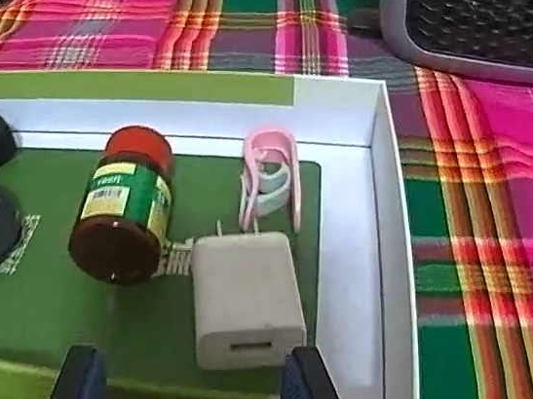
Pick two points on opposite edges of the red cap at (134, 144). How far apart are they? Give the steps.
Physical span ~ 2.5 cm
Endpoints: (111, 136), (172, 158)
Span in pixels = sqrt((172 - 111)**2 + (158 - 136)**2) = 65 px
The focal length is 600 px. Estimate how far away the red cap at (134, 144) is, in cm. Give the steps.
Depth = focal length * physical span / span in pixels = 600 * 2.5 / 65 = 23.1 cm
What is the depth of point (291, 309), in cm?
17.2
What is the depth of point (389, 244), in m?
0.197
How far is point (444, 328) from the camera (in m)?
0.186
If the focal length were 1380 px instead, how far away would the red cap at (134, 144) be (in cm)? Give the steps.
Depth = focal length * physical span / span in pixels = 1380 * 2.5 / 65 = 53.1 cm
